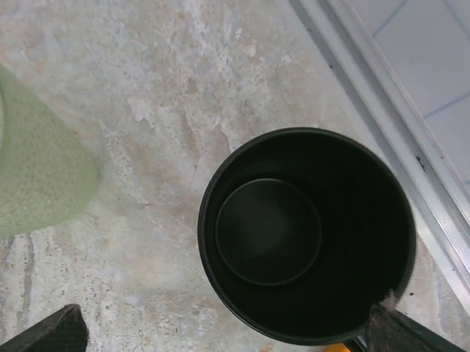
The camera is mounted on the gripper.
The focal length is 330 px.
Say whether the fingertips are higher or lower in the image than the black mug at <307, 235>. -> lower
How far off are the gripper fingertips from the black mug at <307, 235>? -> about 12.9 cm
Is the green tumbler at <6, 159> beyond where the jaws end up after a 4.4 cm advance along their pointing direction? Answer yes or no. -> no
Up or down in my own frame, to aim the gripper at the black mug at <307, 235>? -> down
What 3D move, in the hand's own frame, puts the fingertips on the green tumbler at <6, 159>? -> 7.0 cm left, 3.9 cm up, 2.8 cm forward
